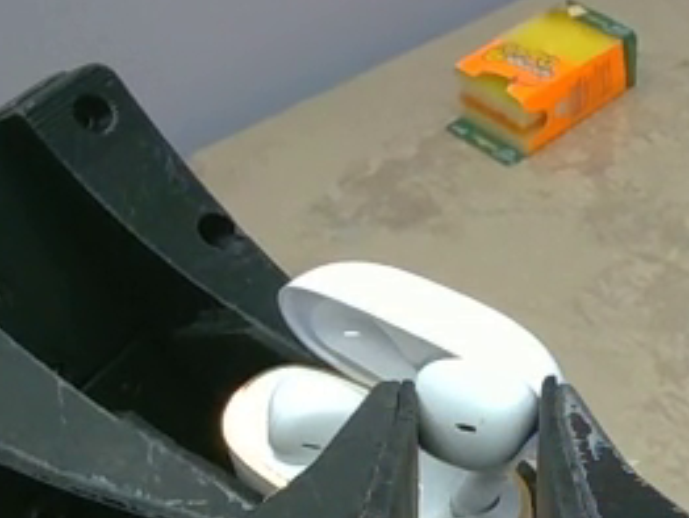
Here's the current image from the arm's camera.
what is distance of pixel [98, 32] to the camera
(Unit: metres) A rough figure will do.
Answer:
about 0.75m
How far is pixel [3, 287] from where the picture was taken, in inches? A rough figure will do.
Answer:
about 8in
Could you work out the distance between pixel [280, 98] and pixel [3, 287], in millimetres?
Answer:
about 665mm
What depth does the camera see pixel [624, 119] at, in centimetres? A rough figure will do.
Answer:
about 73cm
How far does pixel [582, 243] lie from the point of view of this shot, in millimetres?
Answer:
about 651mm
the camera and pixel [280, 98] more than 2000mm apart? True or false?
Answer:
false
